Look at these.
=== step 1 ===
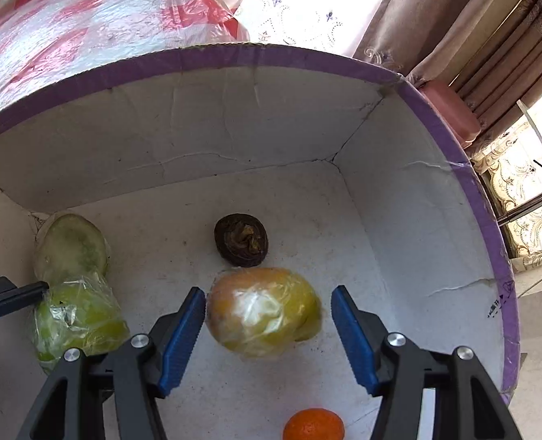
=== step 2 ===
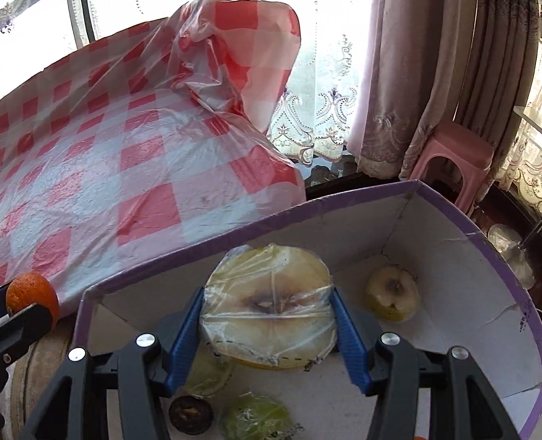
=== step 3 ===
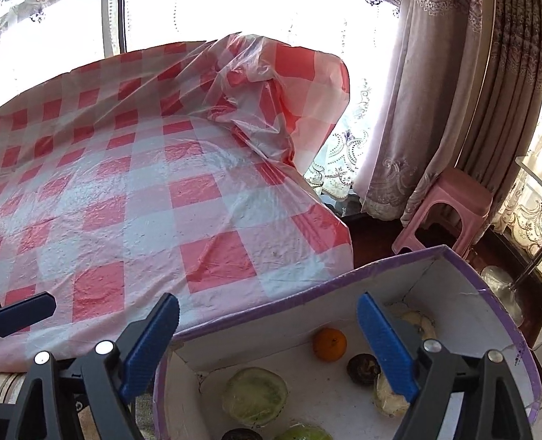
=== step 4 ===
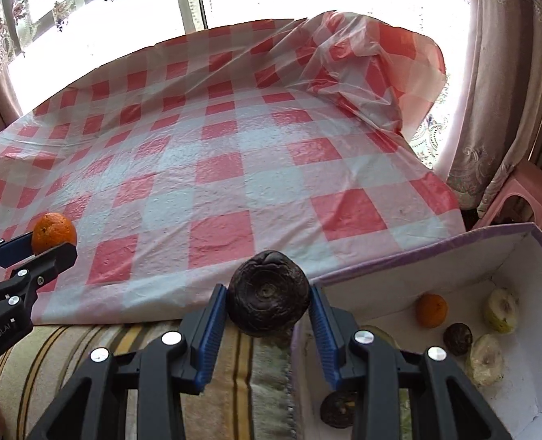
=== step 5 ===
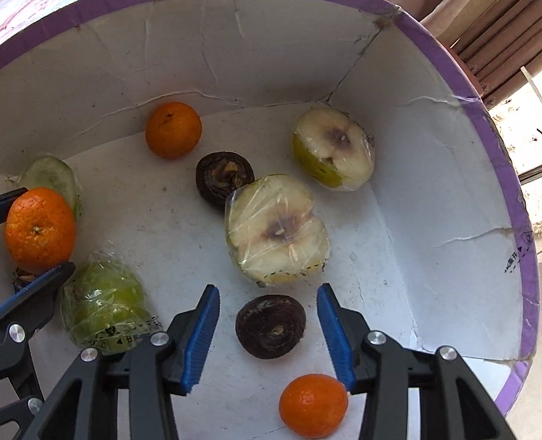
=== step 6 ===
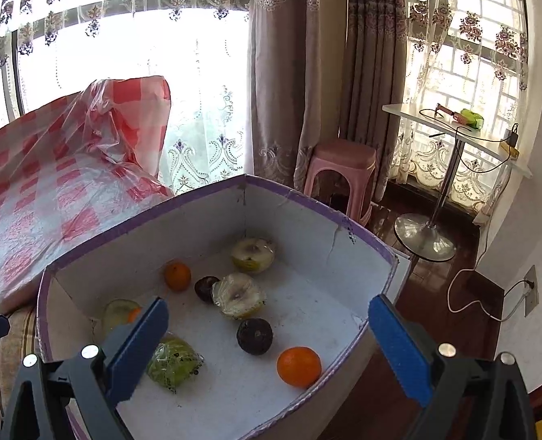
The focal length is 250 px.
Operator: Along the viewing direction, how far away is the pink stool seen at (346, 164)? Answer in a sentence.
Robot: The camera is 103.9 cm from the pink stool seen at (346, 164).
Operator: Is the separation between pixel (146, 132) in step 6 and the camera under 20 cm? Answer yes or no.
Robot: No
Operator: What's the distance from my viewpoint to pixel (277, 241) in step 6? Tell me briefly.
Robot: 36.9 cm, roughly.
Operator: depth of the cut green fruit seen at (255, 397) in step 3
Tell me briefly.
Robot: Close to 18.5 cm.
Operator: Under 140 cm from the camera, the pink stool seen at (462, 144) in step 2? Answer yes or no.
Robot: Yes
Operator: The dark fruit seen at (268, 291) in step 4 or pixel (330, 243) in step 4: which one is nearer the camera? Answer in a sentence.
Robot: The dark fruit seen at (268, 291) in step 4 is closer to the camera.
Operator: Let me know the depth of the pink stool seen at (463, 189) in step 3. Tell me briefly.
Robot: Roughly 80.6 cm.
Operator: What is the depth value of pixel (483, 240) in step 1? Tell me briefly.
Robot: Estimated at 12.0 cm.
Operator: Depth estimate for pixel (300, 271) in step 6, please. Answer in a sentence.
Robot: I'd estimate 35.2 cm.
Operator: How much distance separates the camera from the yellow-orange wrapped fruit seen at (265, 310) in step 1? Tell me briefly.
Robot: Depth: 11.4 cm.
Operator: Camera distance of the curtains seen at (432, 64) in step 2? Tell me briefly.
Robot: Depth: 61.8 cm.
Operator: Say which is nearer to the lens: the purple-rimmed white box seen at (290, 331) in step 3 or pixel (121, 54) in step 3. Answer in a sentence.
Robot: The purple-rimmed white box seen at (290, 331) in step 3 is nearer.
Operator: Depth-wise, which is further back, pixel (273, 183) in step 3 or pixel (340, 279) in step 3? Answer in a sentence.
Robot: The more distant is pixel (273, 183) in step 3.
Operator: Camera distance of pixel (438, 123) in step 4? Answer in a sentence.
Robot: The depth is 83.7 cm.
